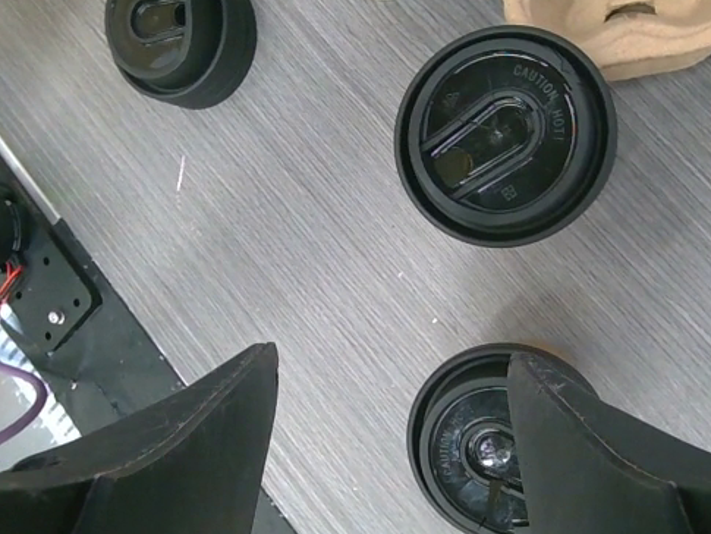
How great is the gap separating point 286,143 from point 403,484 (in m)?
0.23

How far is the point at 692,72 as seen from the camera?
28.2 centimetres

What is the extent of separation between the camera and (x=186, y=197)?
0.40 meters

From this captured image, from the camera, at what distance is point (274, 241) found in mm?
380

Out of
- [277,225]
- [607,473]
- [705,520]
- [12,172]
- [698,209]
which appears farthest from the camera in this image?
[12,172]

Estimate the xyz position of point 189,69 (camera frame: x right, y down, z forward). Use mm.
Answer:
(-97, -116, 351)

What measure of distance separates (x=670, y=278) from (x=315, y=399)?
226mm

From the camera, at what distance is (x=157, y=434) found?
88 millimetres

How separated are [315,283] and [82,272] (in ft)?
0.62

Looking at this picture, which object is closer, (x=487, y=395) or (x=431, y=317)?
(x=487, y=395)

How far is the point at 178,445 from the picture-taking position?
0.280 feet

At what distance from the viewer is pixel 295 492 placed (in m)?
0.39

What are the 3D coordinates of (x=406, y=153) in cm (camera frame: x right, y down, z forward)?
(2.2, -4.8, 24.6)

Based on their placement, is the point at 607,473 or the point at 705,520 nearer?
the point at 705,520

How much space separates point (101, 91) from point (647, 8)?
354mm

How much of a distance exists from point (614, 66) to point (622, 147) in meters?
0.07

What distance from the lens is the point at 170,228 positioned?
410 millimetres

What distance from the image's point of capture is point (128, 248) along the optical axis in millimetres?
426

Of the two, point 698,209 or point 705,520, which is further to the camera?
point 698,209

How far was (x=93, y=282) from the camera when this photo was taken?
43.9 cm

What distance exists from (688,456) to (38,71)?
1.620 ft

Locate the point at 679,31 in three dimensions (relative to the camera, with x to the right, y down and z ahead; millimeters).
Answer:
(131, -95, 225)

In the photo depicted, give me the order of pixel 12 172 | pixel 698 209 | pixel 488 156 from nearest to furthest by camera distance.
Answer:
pixel 488 156 → pixel 698 209 → pixel 12 172
